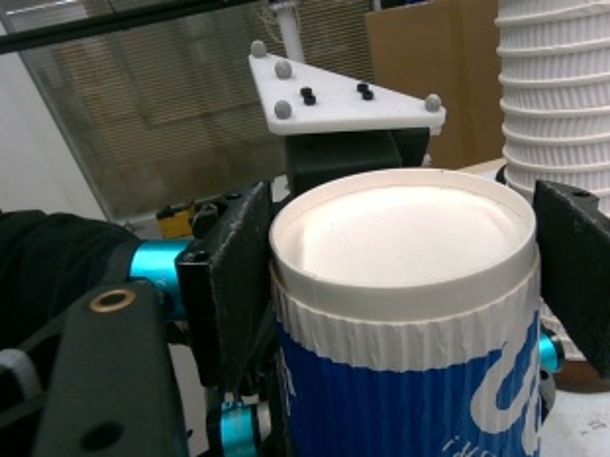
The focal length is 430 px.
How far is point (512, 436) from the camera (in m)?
0.090
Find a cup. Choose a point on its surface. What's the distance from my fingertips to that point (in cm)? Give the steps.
Where the fingertips would meet: pixel (402, 259), depth ≈ 11.2 cm
Cup: pixel (405, 295), depth ≈ 7.5 cm
Forward = object depth - fingertip depth = 7.5 - 11.2 = -3.7 cm
Right of the fingertips ≈ -0.3 cm
Down from the fingertips ≈ 0.4 cm
Distance = √(forward² + right² + down²) = √((-3.7)² + (-0.3)² + 0.4²) = 3.7 cm
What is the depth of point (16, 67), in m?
2.189
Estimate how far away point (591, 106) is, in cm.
20.3
